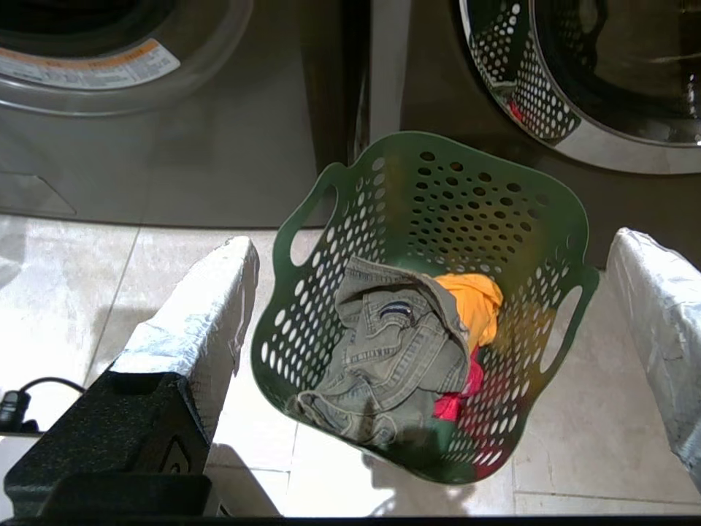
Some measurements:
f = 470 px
Relative to the camera, the point at (92, 289) sits at a depth of 0.848 meters.
The camera's distance to the green laundry basket near (438, 191) comes out to 0.667 meters.
The point at (165, 50) is at a depth of 0.584 meters.
In camera coordinates, the point at (483, 493) has a depth of 0.683 meters.
The point at (228, 473) sits 0.710 meters from the camera.
